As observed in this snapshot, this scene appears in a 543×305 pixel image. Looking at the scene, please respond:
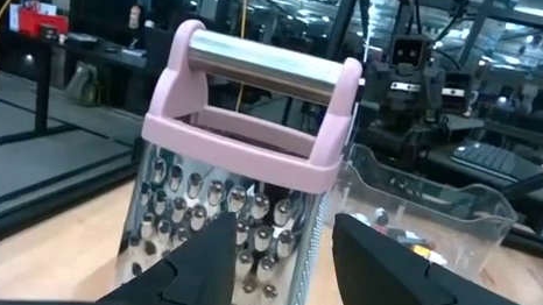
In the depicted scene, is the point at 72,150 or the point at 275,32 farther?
the point at 275,32

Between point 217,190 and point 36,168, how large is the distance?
2535 mm

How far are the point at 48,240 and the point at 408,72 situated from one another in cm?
52.6

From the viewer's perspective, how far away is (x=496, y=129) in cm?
325.8

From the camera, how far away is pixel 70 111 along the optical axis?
11.450ft

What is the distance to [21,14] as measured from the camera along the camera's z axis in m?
2.33

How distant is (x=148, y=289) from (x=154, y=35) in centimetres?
247.1

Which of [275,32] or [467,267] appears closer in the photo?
[467,267]

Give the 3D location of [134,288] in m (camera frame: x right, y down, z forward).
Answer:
(-0.023, 0.023, 0.061)

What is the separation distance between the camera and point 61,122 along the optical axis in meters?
3.14

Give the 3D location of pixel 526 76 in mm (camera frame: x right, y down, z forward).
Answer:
(2034, -610, 3146)

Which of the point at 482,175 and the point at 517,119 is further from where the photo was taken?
the point at 517,119

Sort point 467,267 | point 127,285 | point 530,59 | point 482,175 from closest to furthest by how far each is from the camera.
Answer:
point 127,285, point 467,267, point 482,175, point 530,59

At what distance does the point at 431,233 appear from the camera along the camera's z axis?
1.815 feet

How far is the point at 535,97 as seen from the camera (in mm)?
3163

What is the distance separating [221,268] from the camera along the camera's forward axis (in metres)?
0.08

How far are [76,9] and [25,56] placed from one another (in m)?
0.86

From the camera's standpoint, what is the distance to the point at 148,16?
376.3 centimetres

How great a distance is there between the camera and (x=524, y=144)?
3.24 metres

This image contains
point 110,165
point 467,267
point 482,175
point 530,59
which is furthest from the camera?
point 530,59

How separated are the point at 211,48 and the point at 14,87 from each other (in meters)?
4.43

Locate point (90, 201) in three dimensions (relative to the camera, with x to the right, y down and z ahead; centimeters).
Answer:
(-23.2, 6.3, 46.6)

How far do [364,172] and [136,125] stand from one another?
10.790 ft
